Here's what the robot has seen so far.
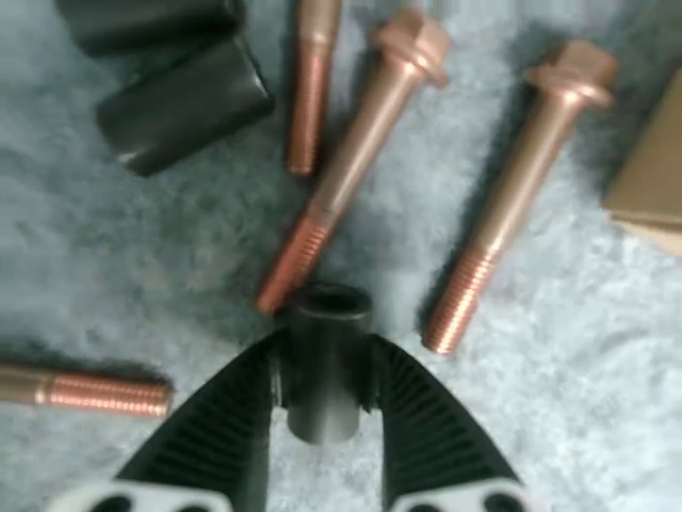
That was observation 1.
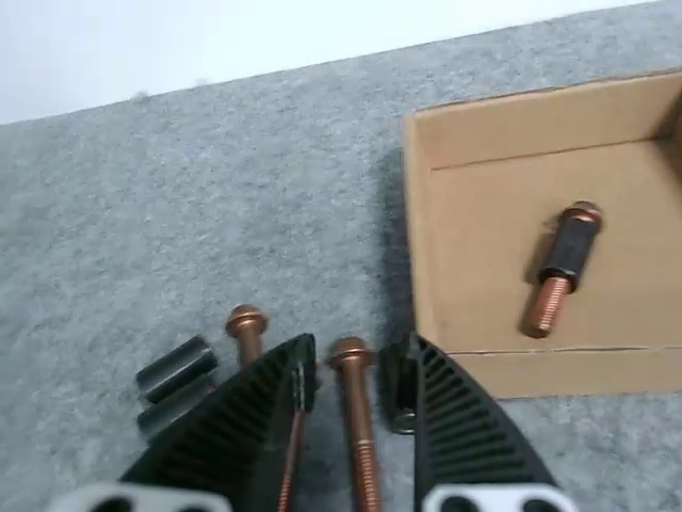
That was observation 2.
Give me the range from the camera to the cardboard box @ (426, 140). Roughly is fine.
28 centimetres.
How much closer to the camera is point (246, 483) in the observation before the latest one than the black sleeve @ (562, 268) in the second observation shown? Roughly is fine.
13 centimetres.
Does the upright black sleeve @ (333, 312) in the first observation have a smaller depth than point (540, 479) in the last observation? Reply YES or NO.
NO.
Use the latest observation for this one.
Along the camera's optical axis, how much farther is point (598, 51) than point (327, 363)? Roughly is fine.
13 centimetres.
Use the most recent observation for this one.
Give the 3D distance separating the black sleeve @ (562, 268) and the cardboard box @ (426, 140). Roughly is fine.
11 centimetres.
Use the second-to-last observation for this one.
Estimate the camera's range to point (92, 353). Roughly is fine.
12 centimetres.
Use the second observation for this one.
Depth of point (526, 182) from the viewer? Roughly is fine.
27 centimetres.
